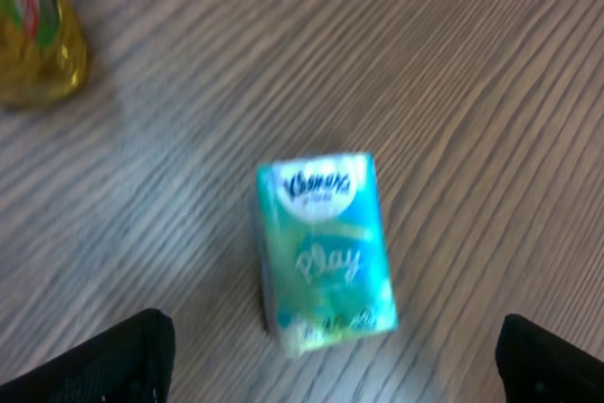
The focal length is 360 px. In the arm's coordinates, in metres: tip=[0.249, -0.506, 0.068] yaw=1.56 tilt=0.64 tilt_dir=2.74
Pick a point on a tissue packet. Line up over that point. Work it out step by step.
Tissue packet: at (326, 252)
Spot straight below the gripper: (299, 308)
Gap right in the image ≈ 0.009 m
Gap up in the image ≈ 0.020 m
Image right, in the arm's axes = (cos(yaw), sin(yaw)) = (cos(1.56), sin(1.56)) = (0.011, 1.000)
Image up, in the arm's axes = (-sin(yaw), cos(yaw)) = (-1.000, 0.011)
Move = gap right * image right + gap up * image up = 0.009 * (0.011, 1.000) + 0.020 * (-1.000, 0.011) = (-0.020, 0.009) m
Goal = tip + move = (0.249, -0.506) + (-0.020, 0.009) = (0.229, -0.497) m
Length of the move = sqrt((-0.020)^2 + 0.009^2) = 0.022 m
Lined up to begin with (within 0.02 m)? 0.022 >= 0.02, so no
